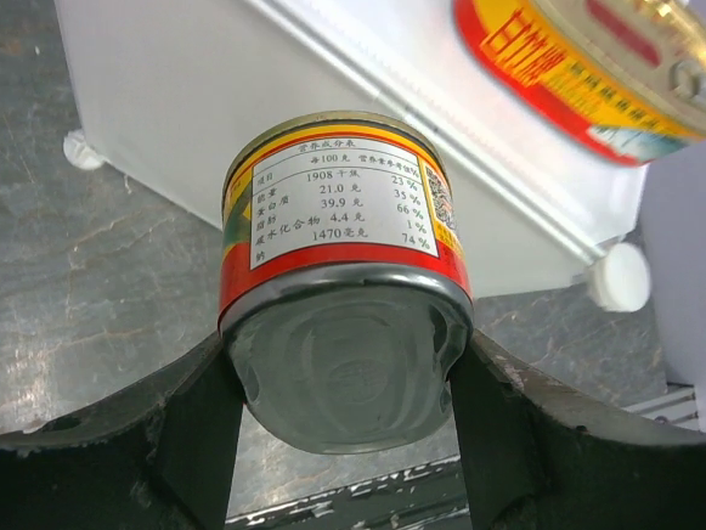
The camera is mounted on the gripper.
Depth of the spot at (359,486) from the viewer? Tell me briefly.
49.3 cm from the camera.
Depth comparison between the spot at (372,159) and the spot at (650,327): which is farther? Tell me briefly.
It's the spot at (650,327).
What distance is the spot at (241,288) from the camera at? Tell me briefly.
Roughly 9.1 cm from the viewpoint.
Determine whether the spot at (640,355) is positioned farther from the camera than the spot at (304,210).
yes
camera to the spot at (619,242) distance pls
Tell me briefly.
It's 24.4 cm away.
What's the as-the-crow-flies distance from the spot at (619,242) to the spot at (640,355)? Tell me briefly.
About 58.8 cm, straight-line.
